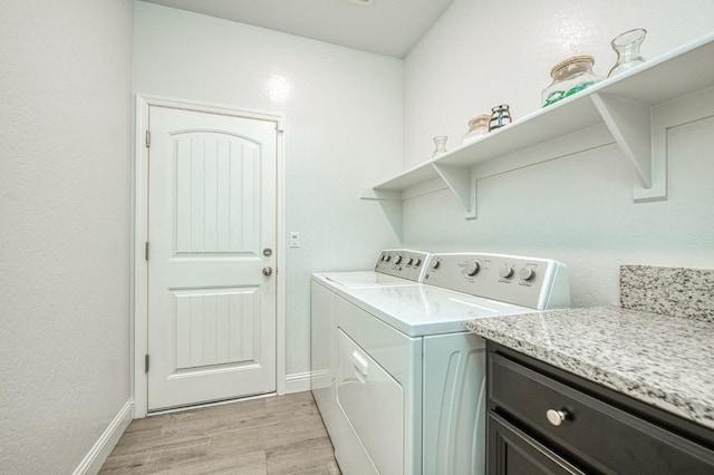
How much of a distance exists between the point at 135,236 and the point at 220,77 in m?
1.22

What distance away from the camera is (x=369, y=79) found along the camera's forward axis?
246cm

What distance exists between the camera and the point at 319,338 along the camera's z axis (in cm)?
187

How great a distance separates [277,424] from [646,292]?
1883mm

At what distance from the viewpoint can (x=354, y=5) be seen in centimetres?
195

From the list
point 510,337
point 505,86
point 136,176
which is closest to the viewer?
point 510,337

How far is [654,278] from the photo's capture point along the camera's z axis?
2.94 ft

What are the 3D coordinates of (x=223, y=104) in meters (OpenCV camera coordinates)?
(-0.94, -0.94, 2.08)

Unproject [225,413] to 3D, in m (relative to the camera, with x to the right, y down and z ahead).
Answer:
(-0.84, 1.13, 1.90)

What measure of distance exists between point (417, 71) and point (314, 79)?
2.67ft

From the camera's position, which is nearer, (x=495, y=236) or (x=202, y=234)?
(x=495, y=236)

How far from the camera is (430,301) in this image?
1111 millimetres

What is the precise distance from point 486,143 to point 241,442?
1.97 meters

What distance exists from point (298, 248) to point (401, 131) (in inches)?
52.3

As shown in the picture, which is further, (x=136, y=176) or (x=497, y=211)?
(x=136, y=176)

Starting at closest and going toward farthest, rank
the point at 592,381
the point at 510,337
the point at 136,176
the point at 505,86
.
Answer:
1. the point at 592,381
2. the point at 510,337
3. the point at 505,86
4. the point at 136,176

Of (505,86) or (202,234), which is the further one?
(202,234)

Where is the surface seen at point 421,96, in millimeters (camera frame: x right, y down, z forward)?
(493, -1085, 2275)

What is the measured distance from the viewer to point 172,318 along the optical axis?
195 cm

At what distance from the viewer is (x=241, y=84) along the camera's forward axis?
2.13m

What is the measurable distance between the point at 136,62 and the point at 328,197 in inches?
59.7

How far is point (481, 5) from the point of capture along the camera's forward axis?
1.66 metres

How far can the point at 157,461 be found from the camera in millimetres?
1475
